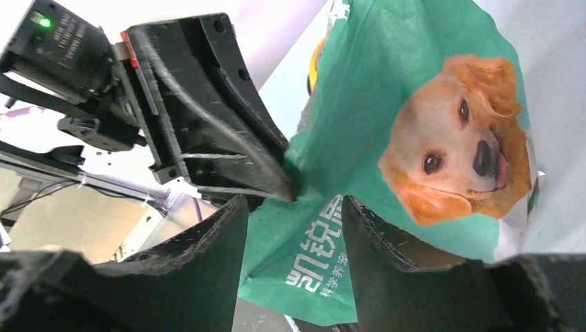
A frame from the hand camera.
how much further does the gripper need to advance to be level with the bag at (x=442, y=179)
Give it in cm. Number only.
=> 2.8
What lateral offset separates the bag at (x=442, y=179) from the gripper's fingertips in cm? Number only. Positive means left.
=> -9.1
